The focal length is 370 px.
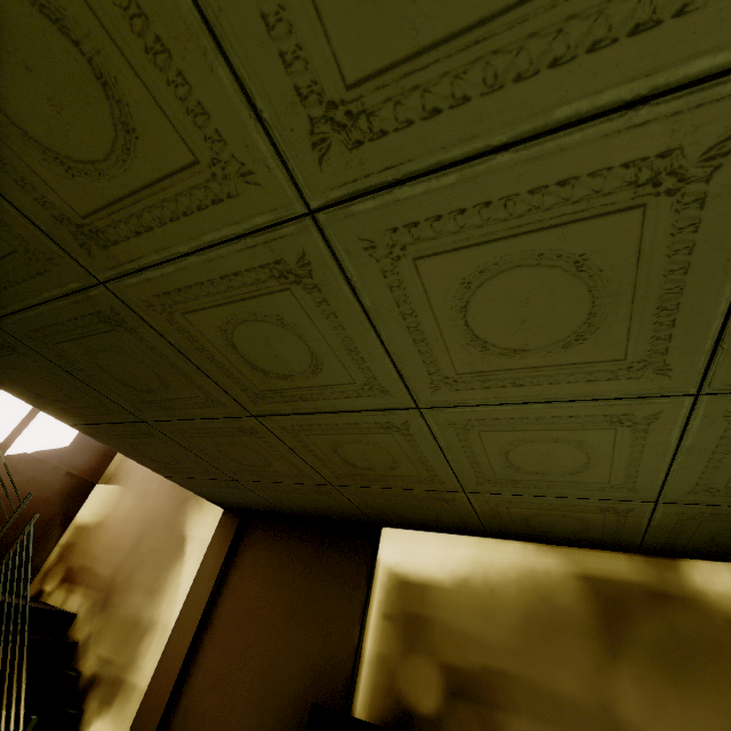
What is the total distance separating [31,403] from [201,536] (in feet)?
7.67

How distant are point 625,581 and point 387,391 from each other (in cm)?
236

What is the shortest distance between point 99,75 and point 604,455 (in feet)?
7.19

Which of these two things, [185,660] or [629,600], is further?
[185,660]

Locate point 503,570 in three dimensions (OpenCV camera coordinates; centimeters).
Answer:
(107, 160, 285)

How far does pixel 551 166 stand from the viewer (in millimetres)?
805

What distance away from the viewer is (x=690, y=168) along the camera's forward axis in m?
0.76

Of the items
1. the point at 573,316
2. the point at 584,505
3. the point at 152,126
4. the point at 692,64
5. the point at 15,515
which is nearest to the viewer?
the point at 692,64

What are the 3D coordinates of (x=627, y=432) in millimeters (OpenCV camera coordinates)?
(1079, 275, 1505)

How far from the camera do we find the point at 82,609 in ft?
14.0

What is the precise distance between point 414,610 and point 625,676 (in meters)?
1.39

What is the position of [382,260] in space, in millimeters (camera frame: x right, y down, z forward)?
(50, -312, 1093)

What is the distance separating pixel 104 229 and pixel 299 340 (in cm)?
75

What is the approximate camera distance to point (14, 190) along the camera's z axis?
1.17 m

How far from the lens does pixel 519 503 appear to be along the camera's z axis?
2.32 metres

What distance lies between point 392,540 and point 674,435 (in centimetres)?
250

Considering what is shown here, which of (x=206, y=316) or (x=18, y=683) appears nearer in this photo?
(x=206, y=316)

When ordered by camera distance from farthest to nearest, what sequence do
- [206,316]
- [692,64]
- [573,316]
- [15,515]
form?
[15,515] > [206,316] > [573,316] > [692,64]

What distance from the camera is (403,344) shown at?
53.7 inches

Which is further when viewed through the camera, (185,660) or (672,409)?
(185,660)

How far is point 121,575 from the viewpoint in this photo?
436cm

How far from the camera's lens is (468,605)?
110 inches

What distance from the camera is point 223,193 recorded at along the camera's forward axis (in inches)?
40.4
